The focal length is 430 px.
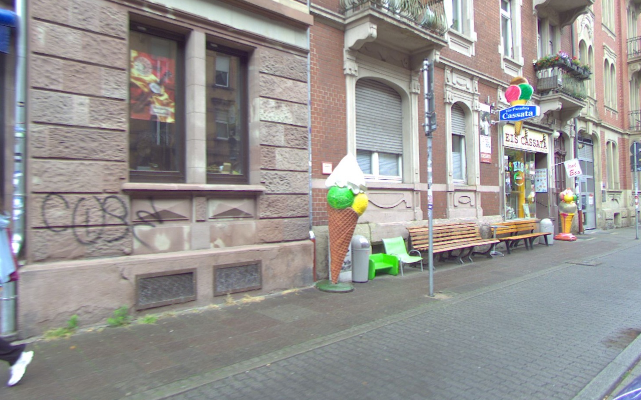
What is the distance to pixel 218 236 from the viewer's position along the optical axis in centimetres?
579

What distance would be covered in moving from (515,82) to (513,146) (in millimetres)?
2086

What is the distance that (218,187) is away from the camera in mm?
5660

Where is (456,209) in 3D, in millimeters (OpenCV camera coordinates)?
(3122, 204, 10476)

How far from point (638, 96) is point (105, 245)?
27.4 metres

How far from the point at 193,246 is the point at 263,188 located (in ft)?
4.34

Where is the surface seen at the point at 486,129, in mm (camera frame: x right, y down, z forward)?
(4308, -1798, 11819)

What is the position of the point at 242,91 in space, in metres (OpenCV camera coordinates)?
(-1.19, -1.57, 6.39)

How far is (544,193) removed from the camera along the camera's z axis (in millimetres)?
15279

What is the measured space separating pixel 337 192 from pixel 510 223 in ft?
25.4

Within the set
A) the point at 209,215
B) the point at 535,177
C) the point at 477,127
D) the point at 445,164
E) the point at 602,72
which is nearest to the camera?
the point at 209,215

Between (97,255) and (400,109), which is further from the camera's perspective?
(400,109)

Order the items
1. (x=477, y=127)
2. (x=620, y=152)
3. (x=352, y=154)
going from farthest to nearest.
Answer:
(x=620, y=152)
(x=477, y=127)
(x=352, y=154)

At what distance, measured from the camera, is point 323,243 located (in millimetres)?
7273

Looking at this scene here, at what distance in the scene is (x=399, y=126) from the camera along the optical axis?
9.44 meters

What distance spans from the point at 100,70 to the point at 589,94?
53.3ft

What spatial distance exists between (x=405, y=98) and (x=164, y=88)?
5529 millimetres

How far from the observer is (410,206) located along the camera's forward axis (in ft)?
30.4

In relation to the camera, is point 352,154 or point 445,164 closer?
point 352,154

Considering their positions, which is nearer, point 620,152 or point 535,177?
point 535,177

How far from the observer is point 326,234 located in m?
7.25

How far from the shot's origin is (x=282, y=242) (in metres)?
6.54

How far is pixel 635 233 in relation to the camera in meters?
17.2
